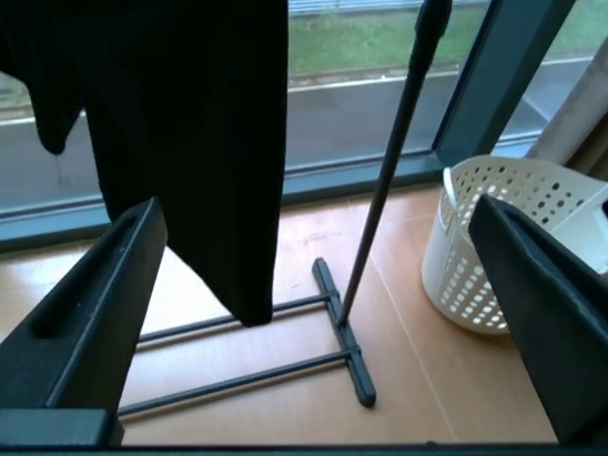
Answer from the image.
Under 200 centimetres from the camera, the point at (41, 197)? Answer in JSON. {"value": true}
How far is the point at (325, 344) to the point at (1, 196)? Answer in centimeters. Answer in JSON. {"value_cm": 97.9}
Let me check the distance from the point at (289, 402) to the point at (41, 197). Answer in centimeters. Answer in JSON. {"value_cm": 89.6}
For this image, determine the depth of the point at (325, 344). Answer in centimeters. Answer in JSON. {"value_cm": 108.1}
The point at (384, 294) or the point at (289, 402): which one is farther away from the camera? Answer in JSON. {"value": "point at (384, 294)"}
What's the depth of the point at (302, 103) in this frame? Answer in centimeters. Answer in JSON. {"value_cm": 117.2}
